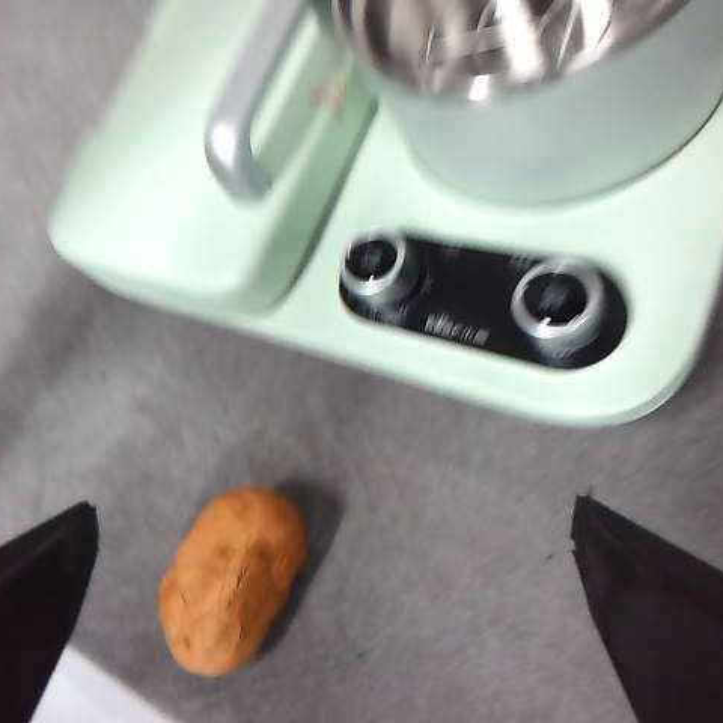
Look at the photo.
Q: Vertically, in the tool's frame, how far is it from the tool tip's line to the potato at (234, 579)?
A: 13.8 cm down.
Q: Quick one: lateral offset from the jaws to the potato at (234, 579)?
A: 4.7 cm to the left.
Q: Quick check: fingertips to the potato at (234, 579), along the approach axis, how far?
A: Approx. 15.4 cm.
